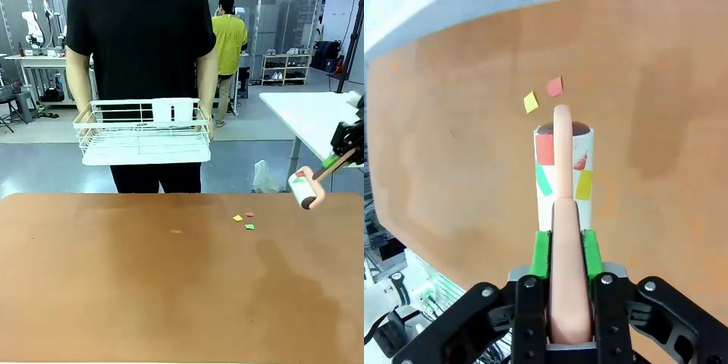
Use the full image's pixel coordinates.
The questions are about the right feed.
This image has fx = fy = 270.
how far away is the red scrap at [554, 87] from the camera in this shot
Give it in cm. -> About 37 cm
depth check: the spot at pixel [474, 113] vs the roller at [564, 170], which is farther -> The spot at pixel [474, 113]
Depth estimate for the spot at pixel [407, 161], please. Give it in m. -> About 0.66 m
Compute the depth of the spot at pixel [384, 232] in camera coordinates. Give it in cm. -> About 182 cm
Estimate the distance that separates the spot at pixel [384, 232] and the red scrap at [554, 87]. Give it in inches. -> About 78 in
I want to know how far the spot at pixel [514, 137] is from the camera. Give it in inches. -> About 17 in
